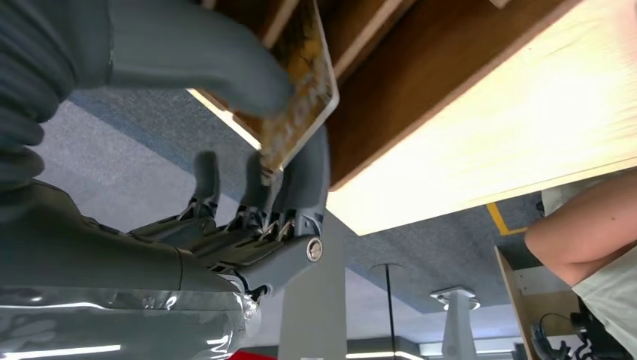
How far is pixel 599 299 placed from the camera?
1.583 ft

